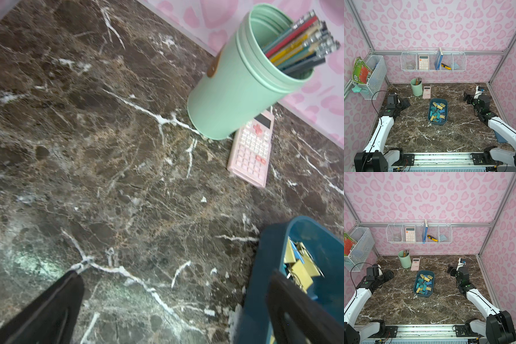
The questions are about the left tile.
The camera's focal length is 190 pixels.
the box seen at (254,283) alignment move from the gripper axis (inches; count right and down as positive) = +4.7, +7.0
